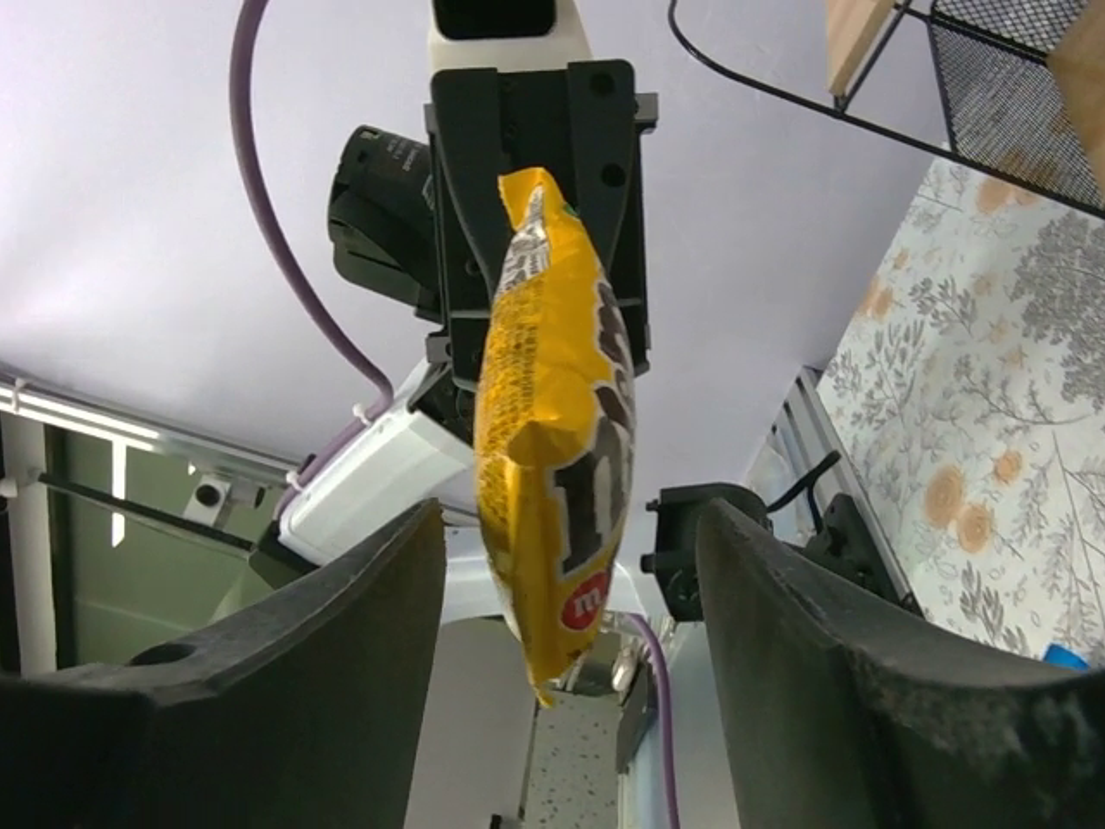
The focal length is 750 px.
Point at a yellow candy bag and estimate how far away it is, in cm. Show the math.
Position in the image: (553, 405)
Edge pixels: (475, 436), (632, 436)
Size in pixels = 632 - 475 = 157 px
True size ≈ 2.7 cm
Depth = focal length · true size / size in pixels = 750 · 2.7 / 157 = 12.9 cm
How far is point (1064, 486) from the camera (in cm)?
36.2
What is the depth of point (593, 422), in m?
0.122
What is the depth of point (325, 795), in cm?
8.1
